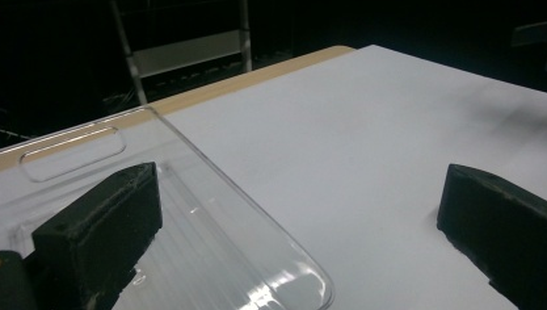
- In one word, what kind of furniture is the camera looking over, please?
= Table
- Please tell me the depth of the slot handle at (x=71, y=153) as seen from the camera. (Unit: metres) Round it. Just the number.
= 0.35
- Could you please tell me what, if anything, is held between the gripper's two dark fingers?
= Nothing, the fingers are open
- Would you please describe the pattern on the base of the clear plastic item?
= Parallel straight ridges
